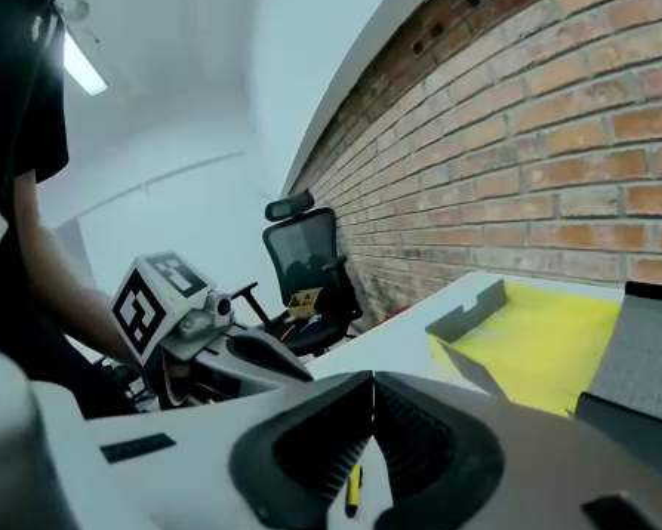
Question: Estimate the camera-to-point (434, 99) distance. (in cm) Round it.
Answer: Roughly 44 cm.

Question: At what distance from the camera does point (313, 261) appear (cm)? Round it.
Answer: Roughly 139 cm.

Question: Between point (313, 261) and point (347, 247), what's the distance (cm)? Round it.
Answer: Roughly 22 cm.

